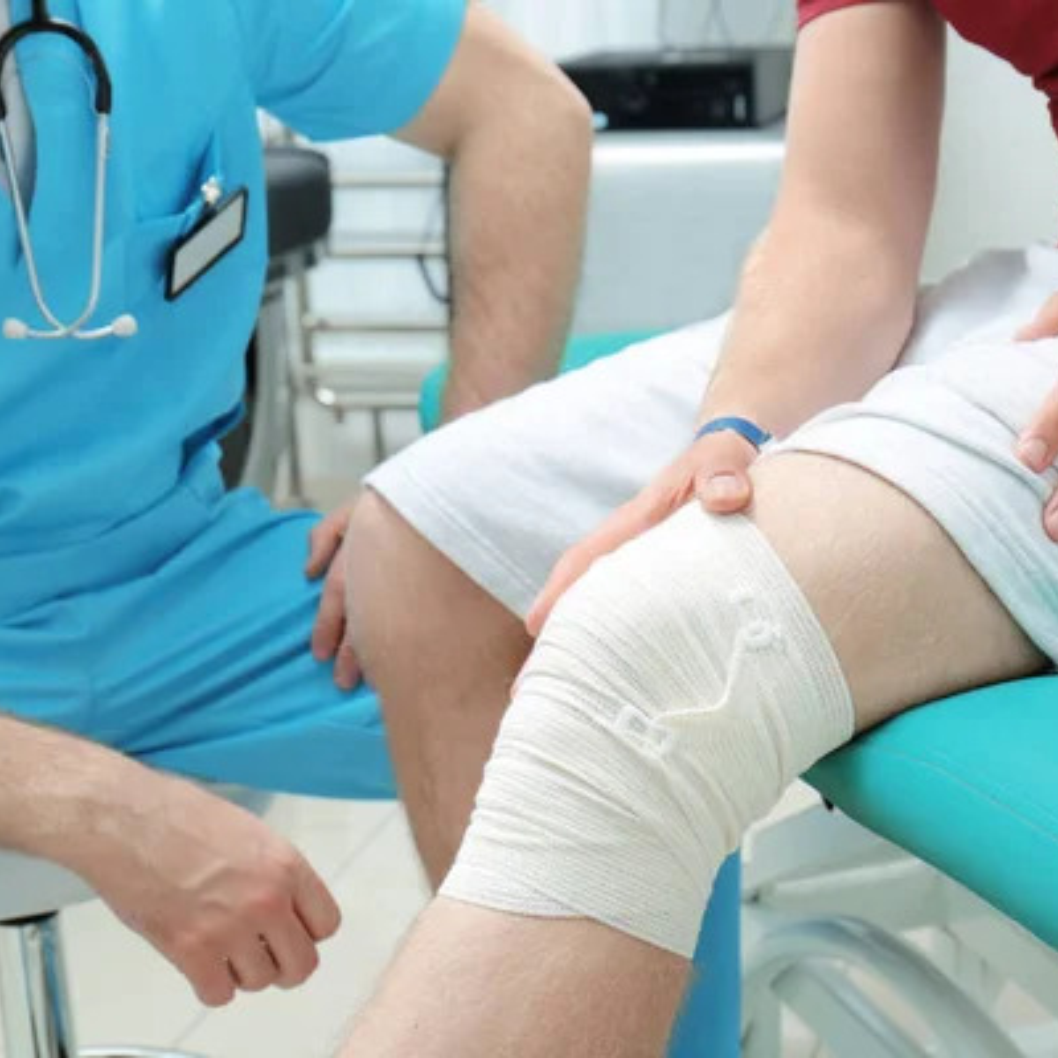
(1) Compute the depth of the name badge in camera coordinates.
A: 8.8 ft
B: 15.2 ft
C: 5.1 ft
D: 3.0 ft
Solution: C
